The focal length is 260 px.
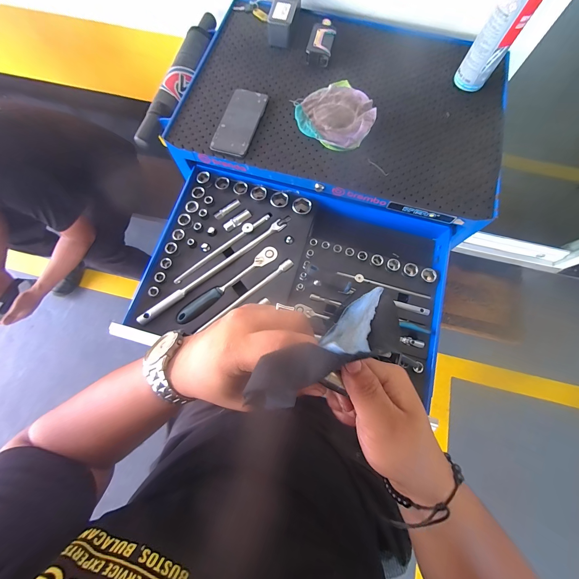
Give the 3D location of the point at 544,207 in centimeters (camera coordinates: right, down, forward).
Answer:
(154.2, -49.4, 158.0)

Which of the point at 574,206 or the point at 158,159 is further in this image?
the point at 574,206

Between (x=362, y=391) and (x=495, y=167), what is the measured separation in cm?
56.3

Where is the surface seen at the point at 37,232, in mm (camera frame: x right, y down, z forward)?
(-1092, -249, 1129)

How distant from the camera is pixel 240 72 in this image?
0.59 m

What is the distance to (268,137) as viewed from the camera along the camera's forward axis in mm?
538

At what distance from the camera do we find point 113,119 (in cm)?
161.0

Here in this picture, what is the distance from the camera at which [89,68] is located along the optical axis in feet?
4.24

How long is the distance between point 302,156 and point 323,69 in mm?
232

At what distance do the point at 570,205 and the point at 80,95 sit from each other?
9.209ft

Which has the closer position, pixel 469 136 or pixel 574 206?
pixel 469 136

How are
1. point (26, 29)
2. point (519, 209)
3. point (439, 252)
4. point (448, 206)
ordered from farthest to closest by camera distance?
point (519, 209), point (26, 29), point (439, 252), point (448, 206)

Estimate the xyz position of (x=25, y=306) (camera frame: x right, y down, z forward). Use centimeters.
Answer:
(-91.0, 6.0, 89.7)

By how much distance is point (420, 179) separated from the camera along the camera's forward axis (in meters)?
0.51

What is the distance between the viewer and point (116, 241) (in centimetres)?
102.8

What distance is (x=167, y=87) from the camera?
602 mm

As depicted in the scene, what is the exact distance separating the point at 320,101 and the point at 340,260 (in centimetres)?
33.6

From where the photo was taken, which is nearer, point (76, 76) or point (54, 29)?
point (54, 29)

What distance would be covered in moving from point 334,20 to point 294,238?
1.705 feet

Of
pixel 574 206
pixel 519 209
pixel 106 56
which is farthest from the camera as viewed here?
pixel 519 209

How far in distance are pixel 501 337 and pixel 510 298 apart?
21.9 centimetres

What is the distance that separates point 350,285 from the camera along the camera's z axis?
1.703ft

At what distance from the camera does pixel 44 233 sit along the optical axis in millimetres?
1169
